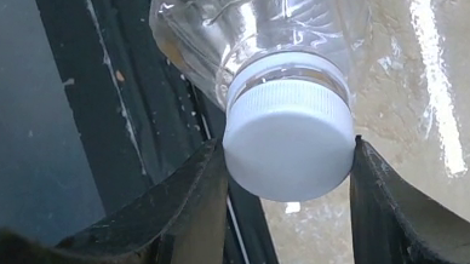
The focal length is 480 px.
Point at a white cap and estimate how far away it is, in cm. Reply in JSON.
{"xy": [287, 138], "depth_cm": 13.3}
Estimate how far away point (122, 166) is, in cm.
43.7
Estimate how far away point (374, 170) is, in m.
0.113
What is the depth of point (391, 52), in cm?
40.2
